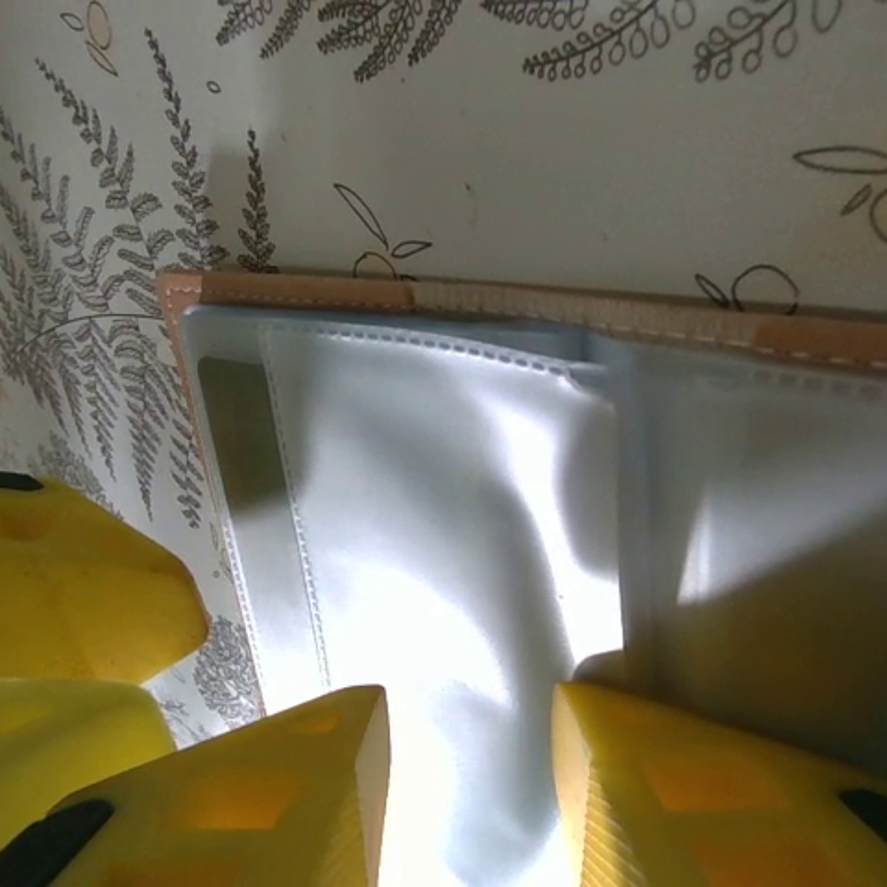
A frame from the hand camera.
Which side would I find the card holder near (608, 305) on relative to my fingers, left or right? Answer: To bring the tool in line with the card holder near (608, 305), nudge it right.
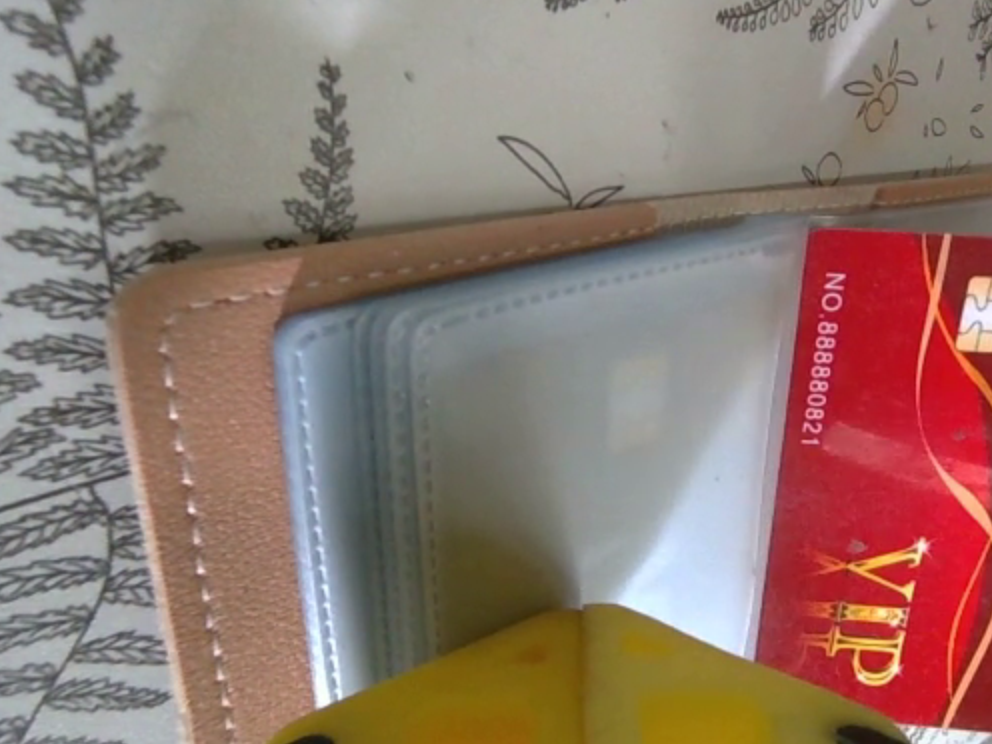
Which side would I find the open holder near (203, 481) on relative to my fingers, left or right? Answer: To bring the tool in line with the open holder near (203, 481), nudge it left.
